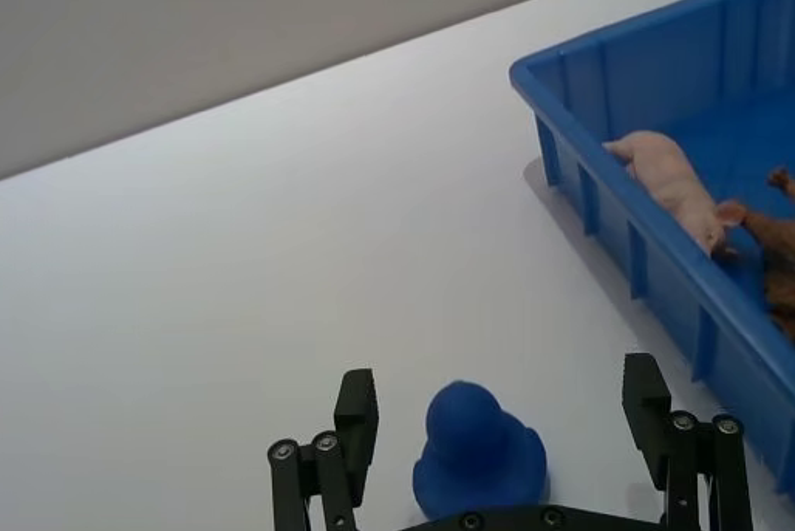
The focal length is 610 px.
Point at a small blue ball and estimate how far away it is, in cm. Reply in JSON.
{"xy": [478, 449], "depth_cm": 18.8}
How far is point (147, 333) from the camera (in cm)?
31.2
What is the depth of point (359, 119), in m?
0.436
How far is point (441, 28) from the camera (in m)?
0.545
